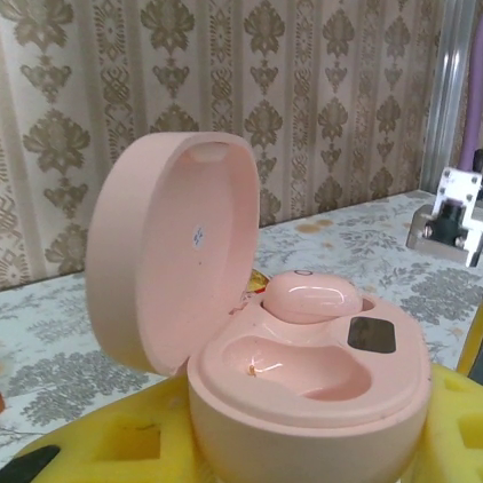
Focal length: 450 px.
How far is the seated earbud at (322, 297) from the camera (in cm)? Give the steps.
Physical span: about 2.1 cm
Edges: (262, 297), (362, 297)
Span in the image = 362 - 262 = 100 px
Depth = focal length * physical span / span in the image = 450 * 2.1 / 100 = 9.4 cm
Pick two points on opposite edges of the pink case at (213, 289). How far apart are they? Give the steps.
Physical span: about 5.8 cm
Edges: (107, 177), (395, 480)
Span in the image = sqrt((395 - 107)^2 + (480 - 177)^2) = 418 px
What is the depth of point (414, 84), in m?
0.861
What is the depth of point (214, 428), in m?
0.061
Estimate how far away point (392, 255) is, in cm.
64.1
